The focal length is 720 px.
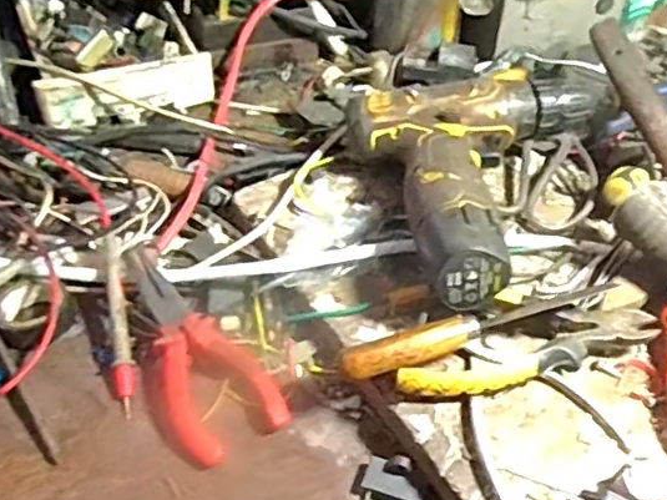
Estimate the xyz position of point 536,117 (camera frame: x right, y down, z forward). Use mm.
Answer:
(152, -98, 521)

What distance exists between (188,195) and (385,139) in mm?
149

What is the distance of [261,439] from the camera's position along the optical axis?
43.1cm

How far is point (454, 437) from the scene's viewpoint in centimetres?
39.7

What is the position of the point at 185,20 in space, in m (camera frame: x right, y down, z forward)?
(-0.125, -0.201, 0.658)

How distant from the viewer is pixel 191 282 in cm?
50.5

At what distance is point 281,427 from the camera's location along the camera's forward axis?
0.433m

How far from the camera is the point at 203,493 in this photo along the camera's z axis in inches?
16.16

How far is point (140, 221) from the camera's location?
53.2 cm

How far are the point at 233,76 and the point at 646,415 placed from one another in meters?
0.437

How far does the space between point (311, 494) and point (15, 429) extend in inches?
6.86

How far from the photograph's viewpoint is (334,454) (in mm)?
429

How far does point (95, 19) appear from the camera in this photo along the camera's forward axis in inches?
25.85

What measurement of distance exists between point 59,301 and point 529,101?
34.8 cm

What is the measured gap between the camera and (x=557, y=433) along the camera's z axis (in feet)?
1.302

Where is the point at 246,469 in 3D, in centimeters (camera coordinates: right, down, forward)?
(-4.7, 12.6, 41.8)

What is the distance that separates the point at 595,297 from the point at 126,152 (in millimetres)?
385

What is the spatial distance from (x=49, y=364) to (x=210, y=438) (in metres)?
0.116
